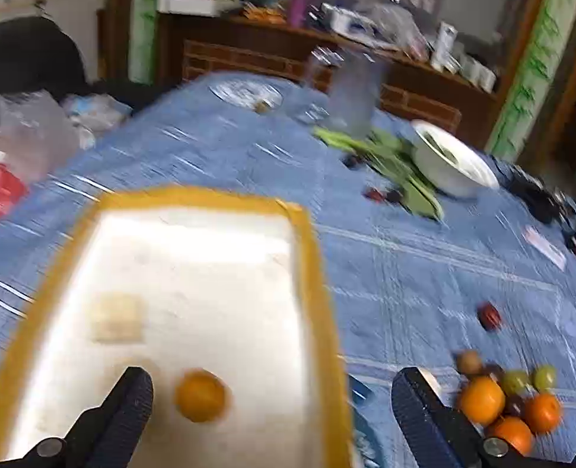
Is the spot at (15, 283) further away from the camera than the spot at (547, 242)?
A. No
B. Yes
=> A
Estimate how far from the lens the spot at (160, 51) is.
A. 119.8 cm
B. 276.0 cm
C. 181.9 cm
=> A
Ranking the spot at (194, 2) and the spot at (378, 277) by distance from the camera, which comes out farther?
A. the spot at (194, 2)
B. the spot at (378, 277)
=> A
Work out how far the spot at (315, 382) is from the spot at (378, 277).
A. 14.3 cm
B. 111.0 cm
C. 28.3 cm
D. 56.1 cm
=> A
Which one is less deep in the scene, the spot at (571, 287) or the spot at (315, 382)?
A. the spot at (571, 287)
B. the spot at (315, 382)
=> B
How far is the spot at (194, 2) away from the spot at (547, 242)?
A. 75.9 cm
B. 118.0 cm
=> B
